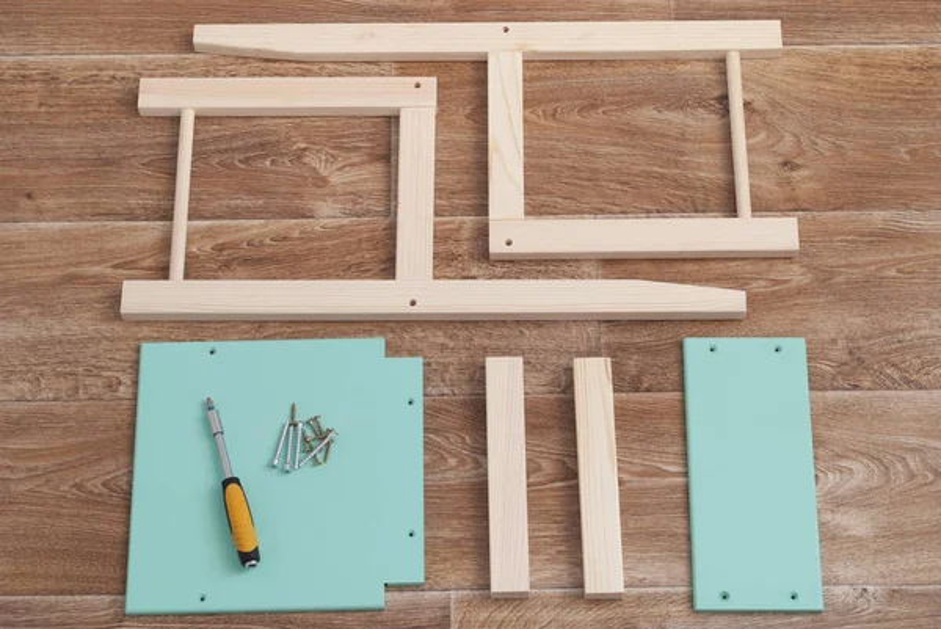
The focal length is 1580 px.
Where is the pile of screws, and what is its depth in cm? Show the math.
Position in the image: (303, 443)
Edges: (272, 463), (331, 429)
Span in pixels = √((331 − 272)² + (463 − 429)²) = 68 px
True span ≈ 6.5 cm
Depth = focal length × true span ÷ span in pixels = 1580 × 6.5 ÷ 68 = 151.0 cm
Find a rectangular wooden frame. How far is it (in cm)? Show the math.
Position in the image: (408, 242)
Edges: (140, 110), (737, 317)
Span in pixels = √((737 − 140)² + (317 − 110)²) = 632 px
True span ≈ 61.3 cm
Depth = focal length × true span ÷ span in pixels = 1580 × 61.3 ÷ 632 = 153.2 cm
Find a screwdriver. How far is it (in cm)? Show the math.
Position in the image: (234, 499)
Edges: (209, 397), (253, 567)
Span in pixels = √((253 − 209)² + (567 − 397)²) = 176 px
True span ≈ 16.0 cm
Depth = focal length × true span ÷ span in pixels = 1580 × 16.0 ÷ 176 = 143.6 cm
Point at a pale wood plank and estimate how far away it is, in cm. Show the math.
Position in the image: (427, 298)
Edges: (121, 298), (742, 303)
Span in pixels = √((742 − 121)² + (303 − 298)²) = 621 px
True span ≈ 60.0 cm
Depth = focal length × true span ÷ span in pixels = 1580 × 60.0 ÷ 621 = 152.7 cm
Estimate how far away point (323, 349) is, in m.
1.525
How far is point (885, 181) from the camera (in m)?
1.592
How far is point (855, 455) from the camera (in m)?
1.501
